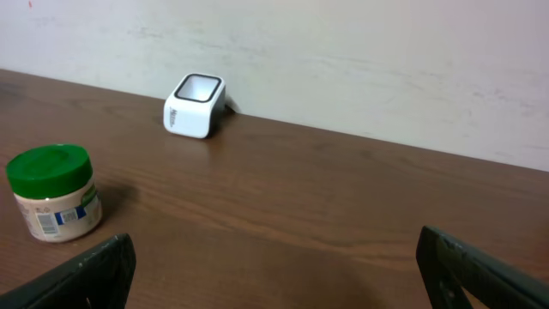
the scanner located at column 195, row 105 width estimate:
11.0 cm
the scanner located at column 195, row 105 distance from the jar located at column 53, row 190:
27.0 cm
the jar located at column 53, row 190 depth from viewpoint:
25.5 cm
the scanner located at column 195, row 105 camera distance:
48.8 cm
